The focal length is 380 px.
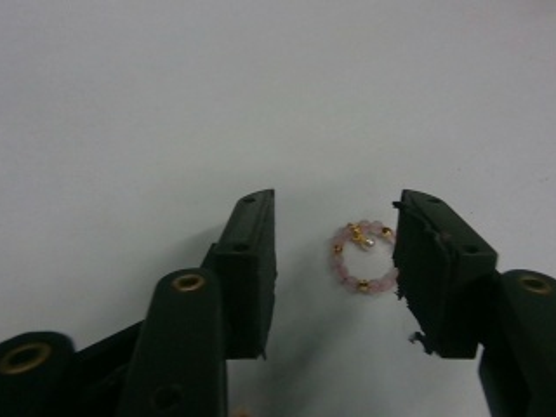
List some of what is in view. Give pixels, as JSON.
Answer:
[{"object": "small bracelet", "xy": [364, 258]}]

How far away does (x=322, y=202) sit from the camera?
134 mm

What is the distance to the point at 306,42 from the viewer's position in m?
0.180

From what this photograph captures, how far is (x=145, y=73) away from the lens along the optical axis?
16.0 cm

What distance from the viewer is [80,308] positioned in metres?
0.110

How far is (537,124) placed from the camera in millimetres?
163

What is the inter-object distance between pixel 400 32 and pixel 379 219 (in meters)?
0.117

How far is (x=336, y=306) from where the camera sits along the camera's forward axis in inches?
4.51

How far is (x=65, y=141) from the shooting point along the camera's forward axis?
13.9 cm

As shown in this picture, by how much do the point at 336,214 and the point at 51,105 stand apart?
11.6cm

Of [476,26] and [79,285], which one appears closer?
[79,285]

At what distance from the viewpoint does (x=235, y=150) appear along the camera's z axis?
143mm

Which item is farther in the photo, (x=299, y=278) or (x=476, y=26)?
(x=476, y=26)

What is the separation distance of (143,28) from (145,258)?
0.378 feet

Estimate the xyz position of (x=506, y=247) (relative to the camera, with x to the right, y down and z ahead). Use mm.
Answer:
(82, 14, 129)

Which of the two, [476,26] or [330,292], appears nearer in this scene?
[330,292]

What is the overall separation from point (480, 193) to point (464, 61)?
0.082m

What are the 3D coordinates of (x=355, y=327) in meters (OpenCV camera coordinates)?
(0.023, 0.036, 0.112)
